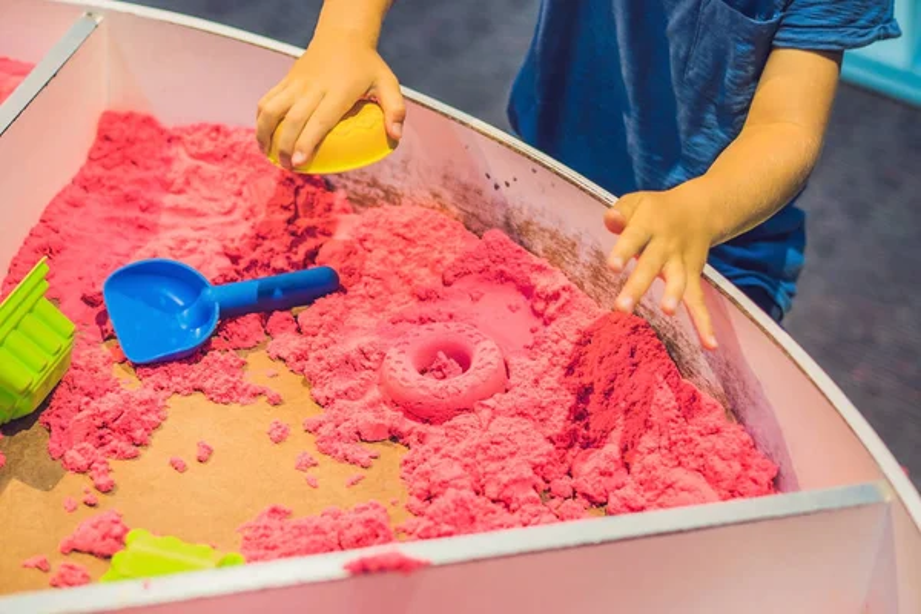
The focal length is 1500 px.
Prompt: Can I get the width of the sand donut shape located at column 442, row 370 in cm? Number only.
Response: 8.2

Prompt: Figure out the length of the blue plastic scoop located at column 192, row 304. (in cm) Number only.
Response: 15.9

Prompt: Camera-to-sand donut shape located at column 442, row 370 range in cm? Number only.
Response: 101.2

